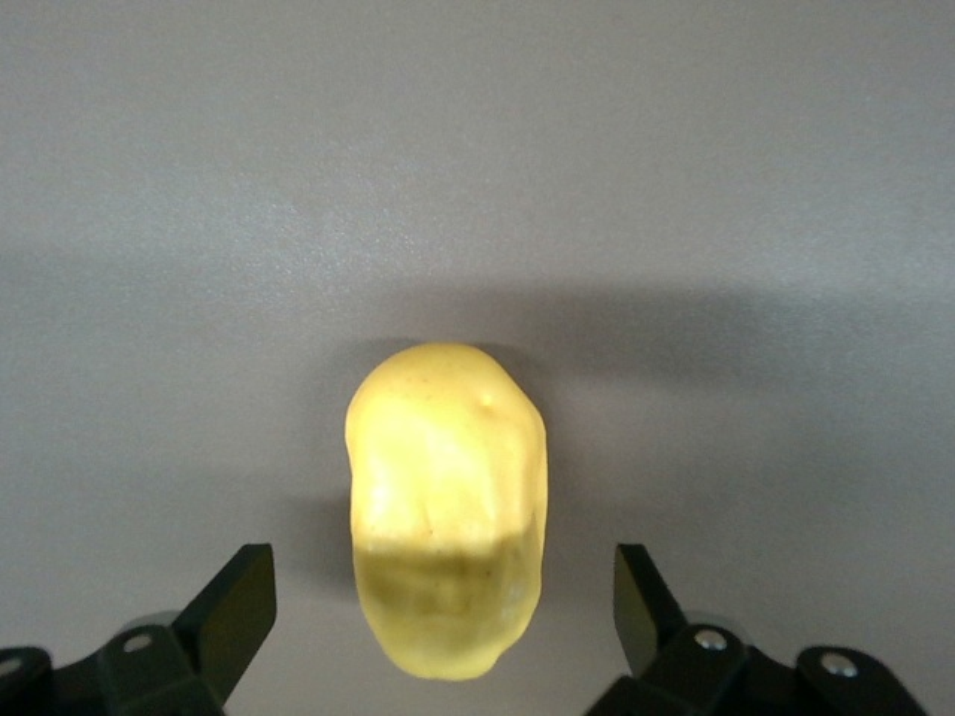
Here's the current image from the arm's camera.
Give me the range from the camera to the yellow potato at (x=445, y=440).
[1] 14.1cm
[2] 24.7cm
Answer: [1] 14.1cm
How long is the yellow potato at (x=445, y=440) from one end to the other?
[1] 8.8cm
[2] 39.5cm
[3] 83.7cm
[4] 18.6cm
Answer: [1] 8.8cm
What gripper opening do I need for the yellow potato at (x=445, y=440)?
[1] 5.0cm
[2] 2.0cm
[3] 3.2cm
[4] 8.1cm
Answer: [1] 5.0cm
